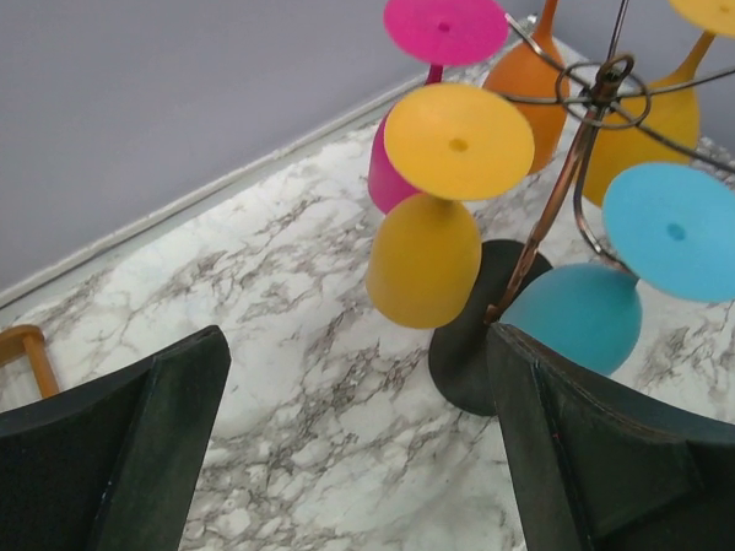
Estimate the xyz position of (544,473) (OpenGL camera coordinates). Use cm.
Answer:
(3.8, -4.2, -10.1)

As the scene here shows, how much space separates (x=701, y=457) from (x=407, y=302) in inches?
11.27

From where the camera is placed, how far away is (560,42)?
81.7cm

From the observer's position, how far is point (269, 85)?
615 mm

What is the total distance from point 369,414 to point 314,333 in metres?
0.111

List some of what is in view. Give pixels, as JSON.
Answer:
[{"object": "dark wire rack", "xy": [468, 361]}]

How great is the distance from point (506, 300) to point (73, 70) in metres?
0.481

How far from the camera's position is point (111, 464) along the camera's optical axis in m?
0.085

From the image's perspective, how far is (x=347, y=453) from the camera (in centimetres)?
48.5

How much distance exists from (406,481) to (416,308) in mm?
221

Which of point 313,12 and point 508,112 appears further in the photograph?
point 313,12

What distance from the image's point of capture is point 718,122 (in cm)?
71.3

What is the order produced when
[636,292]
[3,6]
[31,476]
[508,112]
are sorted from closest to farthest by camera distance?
[31,476] → [508,112] → [636,292] → [3,6]

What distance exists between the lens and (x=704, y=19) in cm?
28.6

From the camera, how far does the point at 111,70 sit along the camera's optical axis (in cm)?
48.2

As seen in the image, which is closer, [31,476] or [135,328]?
[31,476]

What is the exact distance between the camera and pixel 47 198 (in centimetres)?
53.5

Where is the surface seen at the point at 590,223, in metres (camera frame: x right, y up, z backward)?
(0.294, 0.068, -0.623)
